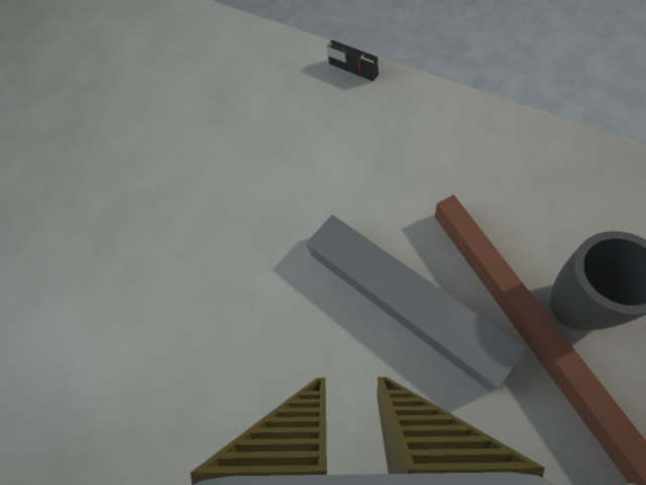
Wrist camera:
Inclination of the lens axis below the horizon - 63°
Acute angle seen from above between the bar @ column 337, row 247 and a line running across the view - 41°
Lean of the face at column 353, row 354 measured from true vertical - 90°
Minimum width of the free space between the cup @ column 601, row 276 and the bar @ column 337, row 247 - 34 millimeters
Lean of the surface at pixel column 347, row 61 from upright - 0°
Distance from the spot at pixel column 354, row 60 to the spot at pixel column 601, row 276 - 272 millimeters
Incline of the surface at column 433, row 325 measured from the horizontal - 0°
